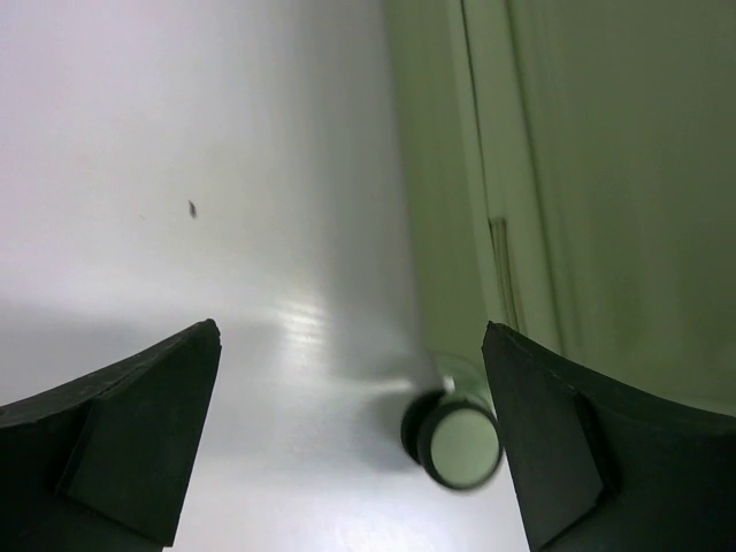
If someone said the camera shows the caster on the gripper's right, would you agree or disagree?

agree

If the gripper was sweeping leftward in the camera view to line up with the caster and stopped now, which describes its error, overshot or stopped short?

overshot

